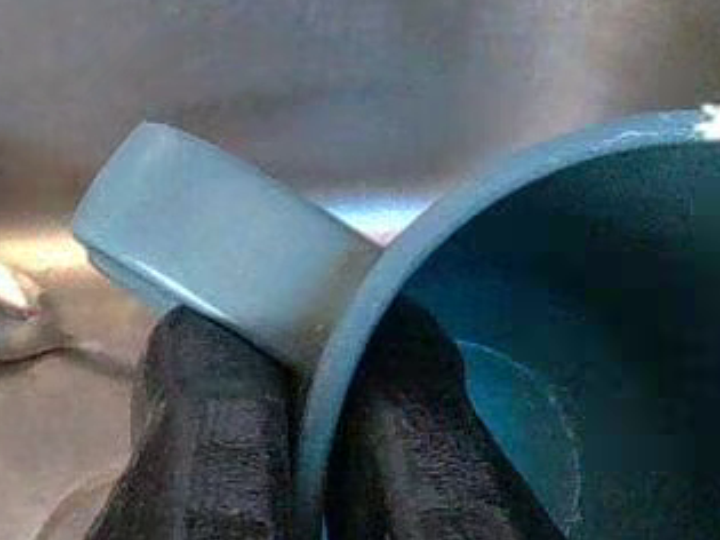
Work out how far the spot at pixel (202, 33) is from the camera's viewpoint. Report lengths in centimetres. 30.4 cm
how much farther is the spot at pixel (62, 181) compared to the spot at pixel (524, 191)
Report lengths in centimetres. 25.6 cm
What's the range from the camera to the spot at pixel (403, 21)? Report lengths in centimetres. 31.2 cm
